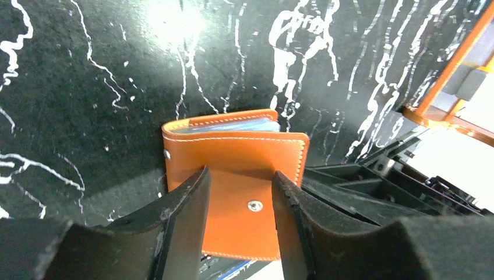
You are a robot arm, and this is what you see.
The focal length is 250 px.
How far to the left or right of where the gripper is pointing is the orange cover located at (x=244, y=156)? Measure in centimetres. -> Right 0.3 centimetres.
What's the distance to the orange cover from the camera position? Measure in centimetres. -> 14.3 centimetres.
